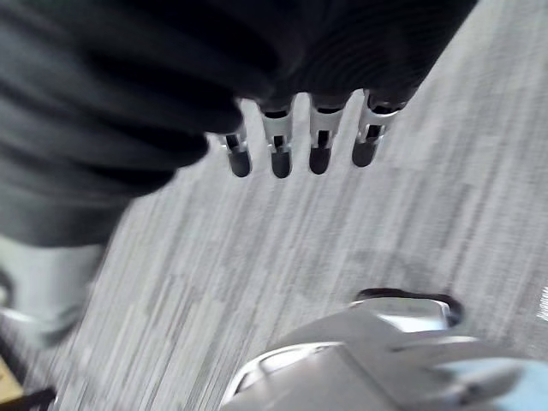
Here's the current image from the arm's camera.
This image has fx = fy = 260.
Q1. Kindly provide the distance between pixel (522, 188) and pixel (531, 223). (in cm) Tell me briefly.
A1. Straight-line distance, pixel (522, 188) to pixel (531, 223): 6.6 centimetres.

Q2. distance camera pixel (522, 188)
(in cm) Answer in a sentence.
A2. In this image, the depth of pixel (522, 188) is roughly 48.5 centimetres.

Q3. If I'm looking through this camera, how far away is pixel (391, 78)? (in cm) Answer in a sentence.
A3. The image puts pixel (391, 78) at a depth of 7.4 centimetres.

Q4. How far back from the lens is pixel (373, 384)? (in cm) Answer in a sentence.
A4. The estimated depth of pixel (373, 384) from the camera is 15.1 centimetres.

